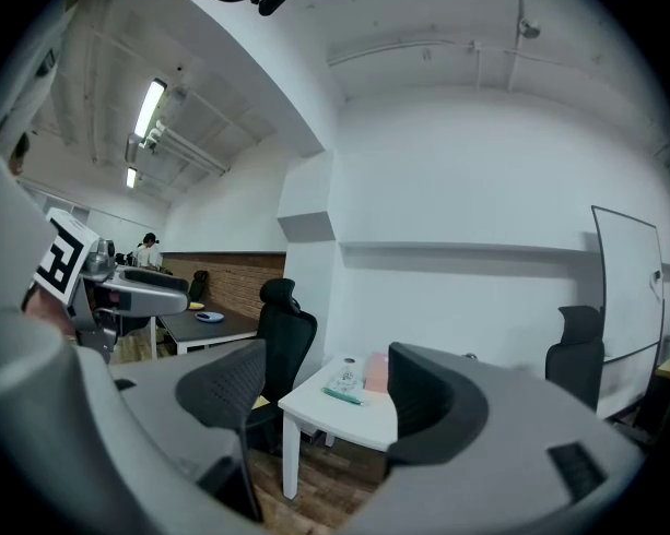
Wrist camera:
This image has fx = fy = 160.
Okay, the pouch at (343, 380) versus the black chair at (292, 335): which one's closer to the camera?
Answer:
the pouch
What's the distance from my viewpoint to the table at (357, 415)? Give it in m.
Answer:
0.440m
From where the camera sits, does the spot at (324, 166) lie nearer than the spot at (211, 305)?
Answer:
yes
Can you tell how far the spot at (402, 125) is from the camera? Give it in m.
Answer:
1.003m
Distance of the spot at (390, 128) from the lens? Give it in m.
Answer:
1.039m
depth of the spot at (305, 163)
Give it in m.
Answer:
1.075m
